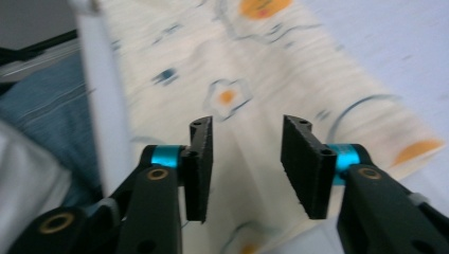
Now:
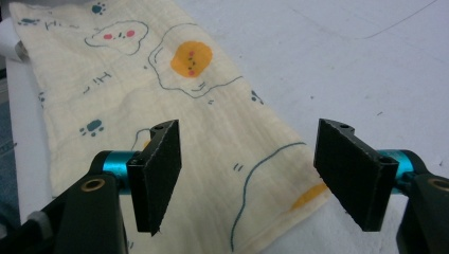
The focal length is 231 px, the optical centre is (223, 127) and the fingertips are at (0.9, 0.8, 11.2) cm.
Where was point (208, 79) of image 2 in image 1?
[285, 22]
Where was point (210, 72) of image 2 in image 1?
[288, 12]
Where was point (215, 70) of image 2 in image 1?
[295, 10]
